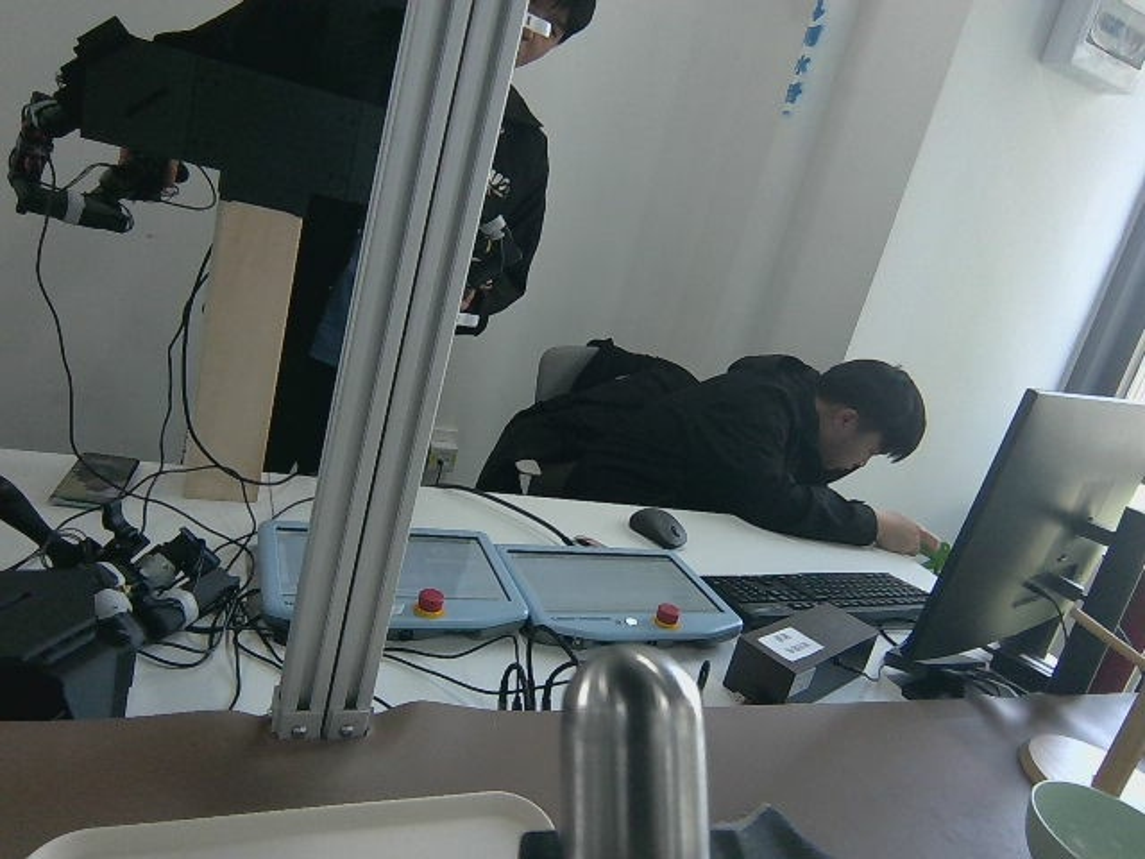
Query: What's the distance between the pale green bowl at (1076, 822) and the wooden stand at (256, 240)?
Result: I get 1.041 metres.
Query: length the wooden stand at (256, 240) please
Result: It measures roughly 0.337 metres.
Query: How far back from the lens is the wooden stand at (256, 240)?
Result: I'd estimate 1.030 metres.
